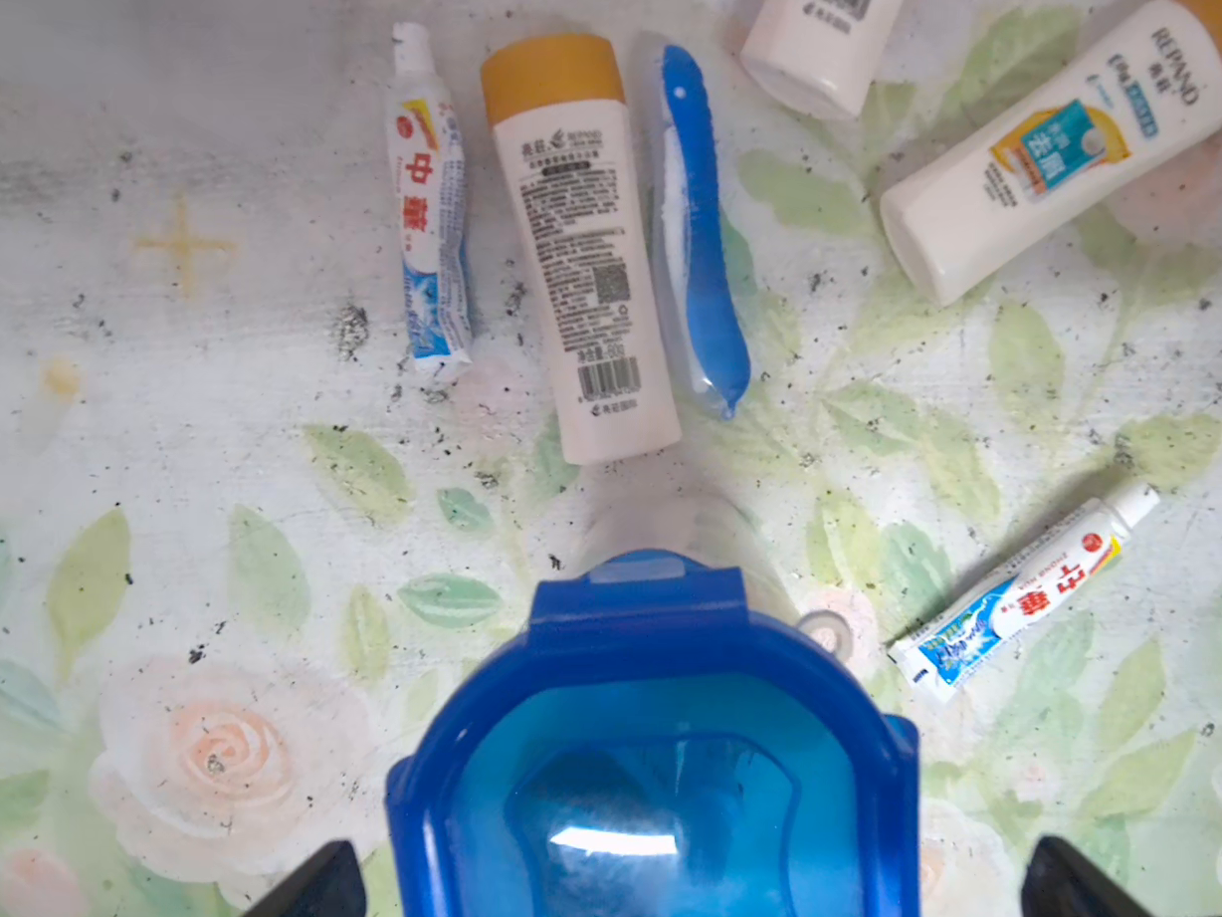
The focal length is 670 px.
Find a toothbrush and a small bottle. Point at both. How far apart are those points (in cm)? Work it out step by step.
Toothbrush: pixel (699, 224), depth: about 21.3 cm
Small bottle: pixel (577, 245), depth: about 20.2 cm
Offset across the image: about 3.8 cm
Depth offset = 21.3 - 20.2 = 1.1 cm
Straight-line distance = sqrt(offset across the image^2 + depth offset^2) = sqrt(3.8^2 + 1.1^2) = 4.0 cm
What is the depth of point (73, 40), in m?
0.213
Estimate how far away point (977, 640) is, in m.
0.244
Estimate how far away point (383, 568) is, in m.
0.245
